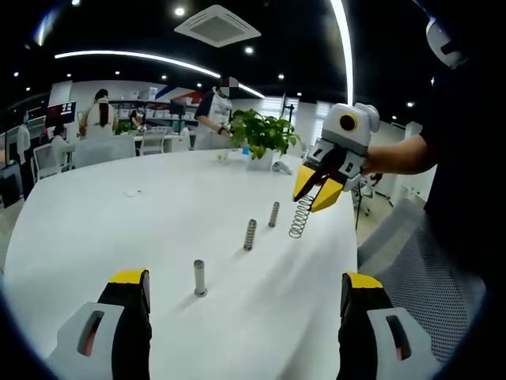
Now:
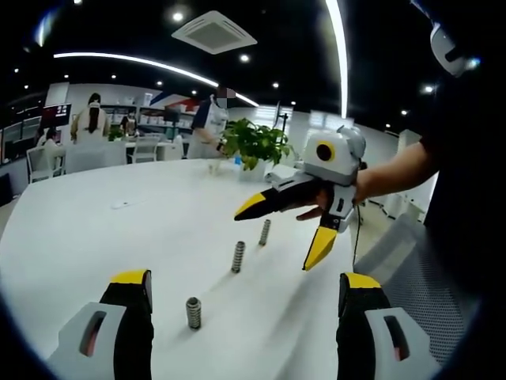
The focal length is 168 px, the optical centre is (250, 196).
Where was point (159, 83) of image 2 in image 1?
[163, 77]
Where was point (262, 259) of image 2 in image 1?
[271, 238]
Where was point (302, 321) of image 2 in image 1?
[309, 294]
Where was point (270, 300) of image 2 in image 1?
[280, 274]
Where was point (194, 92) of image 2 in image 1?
[199, 85]
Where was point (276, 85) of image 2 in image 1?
[281, 76]
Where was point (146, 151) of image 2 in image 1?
[153, 144]
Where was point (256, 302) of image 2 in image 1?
[267, 275]
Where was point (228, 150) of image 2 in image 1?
[236, 141]
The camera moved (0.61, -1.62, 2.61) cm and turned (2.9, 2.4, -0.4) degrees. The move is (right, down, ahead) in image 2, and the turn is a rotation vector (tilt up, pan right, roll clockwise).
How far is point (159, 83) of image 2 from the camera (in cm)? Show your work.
Same point in image 1: (163, 77)
Lens distortion: too large to triangulate
Estimated depth: about 370.0 cm
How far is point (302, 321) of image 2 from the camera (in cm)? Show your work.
Same point in image 1: (309, 294)
Lens distortion: too large to triangulate
Estimated depth: about 17.5 cm
